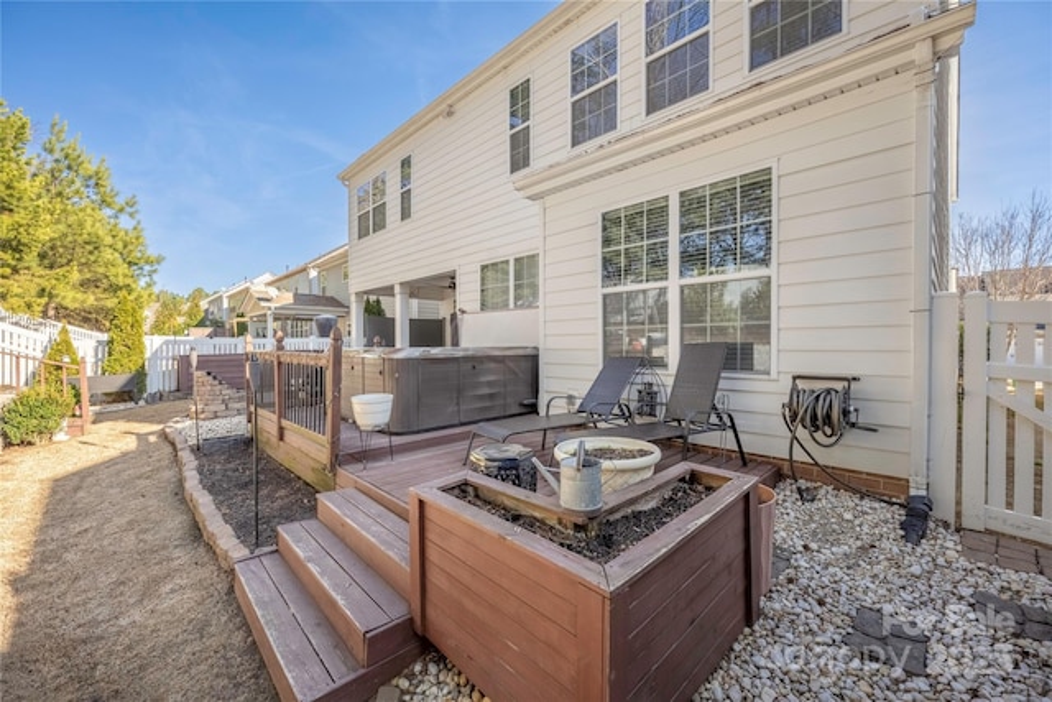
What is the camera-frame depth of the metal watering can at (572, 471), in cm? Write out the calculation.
Edges: (532, 458), (601, 508)
Real size parallel to the image plane ~ 31.3 cm
Apparent size = sqrt((601 - 532)**2 + (508 - 458)**2) = 85 px
Focal length ~ 440 px
Depth = focal length * real size / apparent size = 440 * 31.3 / 85 = 162.0 cm
